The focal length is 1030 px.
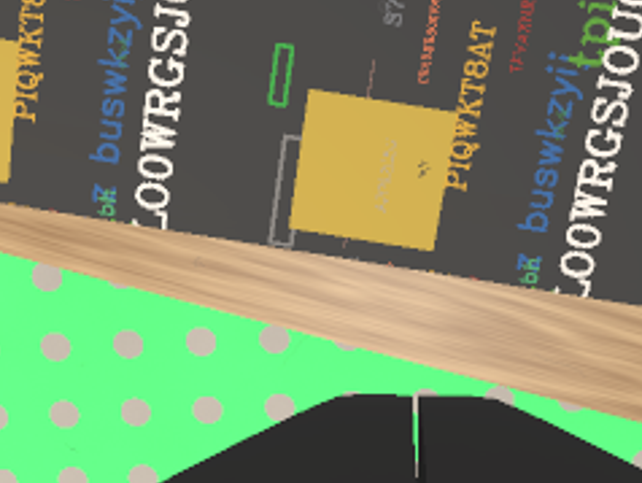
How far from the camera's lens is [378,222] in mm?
261

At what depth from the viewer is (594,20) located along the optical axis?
9.55 inches

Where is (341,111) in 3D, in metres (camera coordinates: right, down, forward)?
(0.005, -0.032, 0.254)

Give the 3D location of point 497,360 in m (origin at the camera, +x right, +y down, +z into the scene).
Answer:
(0.049, 0.033, 0.287)

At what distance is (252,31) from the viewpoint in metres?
0.250

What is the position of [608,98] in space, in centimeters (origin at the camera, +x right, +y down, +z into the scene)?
(7.0, -3.5, 24.8)

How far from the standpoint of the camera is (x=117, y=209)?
0.873 ft

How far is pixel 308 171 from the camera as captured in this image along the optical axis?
0.259m

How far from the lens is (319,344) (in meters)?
0.291

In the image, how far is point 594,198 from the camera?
0.836ft

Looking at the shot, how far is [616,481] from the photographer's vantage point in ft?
0.223

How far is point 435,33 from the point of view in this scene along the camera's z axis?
0.247 metres
